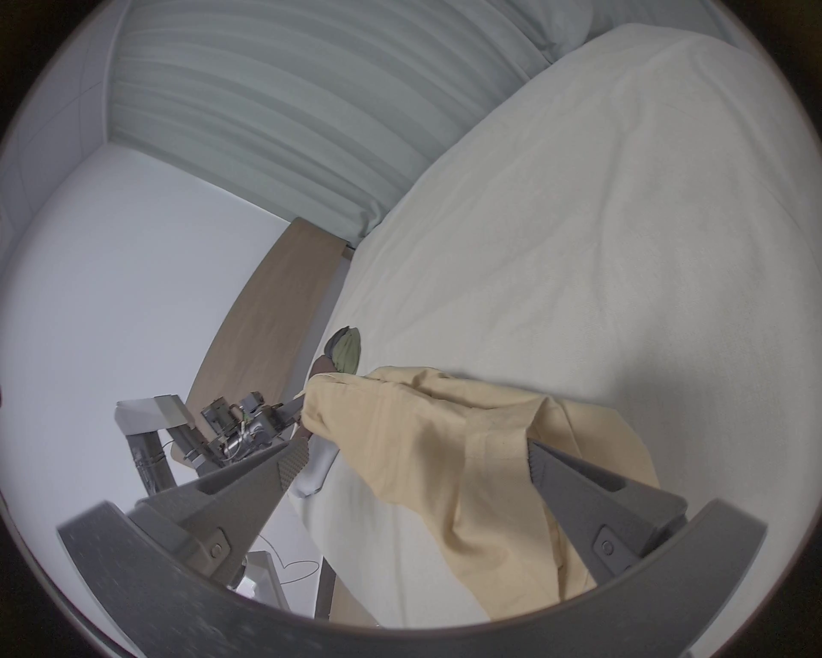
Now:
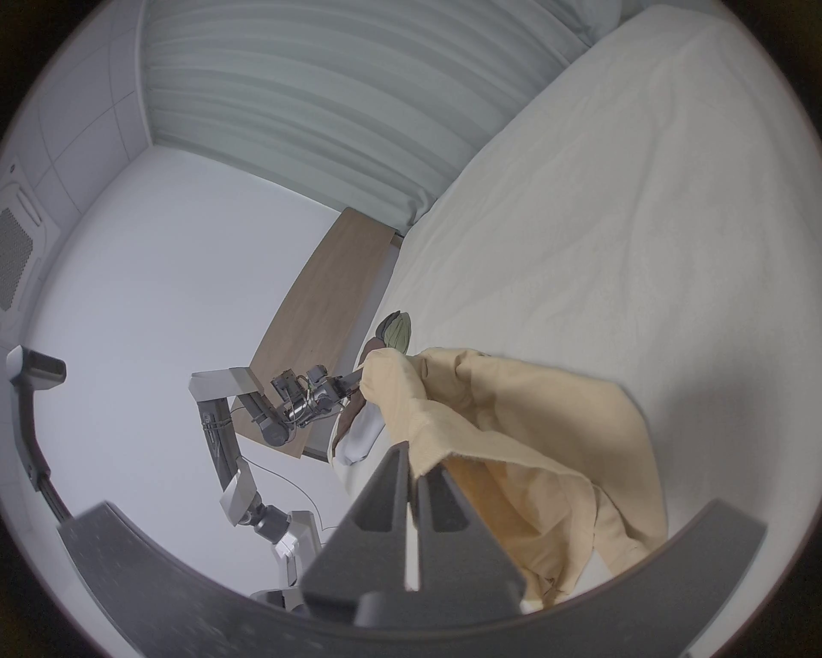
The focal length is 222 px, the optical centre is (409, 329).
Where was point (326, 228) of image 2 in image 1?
[273, 239]
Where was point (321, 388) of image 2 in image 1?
[256, 420]
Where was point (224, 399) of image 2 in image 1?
[154, 432]
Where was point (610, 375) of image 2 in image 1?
[592, 391]
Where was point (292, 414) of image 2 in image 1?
[226, 450]
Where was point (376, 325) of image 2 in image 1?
[324, 342]
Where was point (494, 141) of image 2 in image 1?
[449, 153]
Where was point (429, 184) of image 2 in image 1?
[381, 195]
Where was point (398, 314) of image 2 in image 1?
[347, 329]
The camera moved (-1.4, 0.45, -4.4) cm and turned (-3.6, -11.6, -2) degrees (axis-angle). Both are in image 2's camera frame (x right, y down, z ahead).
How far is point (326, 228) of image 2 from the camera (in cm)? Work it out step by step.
Match in image 1: (273, 239)
Lens distortion: too large to triangulate
Estimated depth ~ 137.2 cm
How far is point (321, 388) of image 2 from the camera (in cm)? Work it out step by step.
Match in image 1: (256, 420)
Lens distortion: too large to triangulate
Estimated depth ~ 43.3 cm
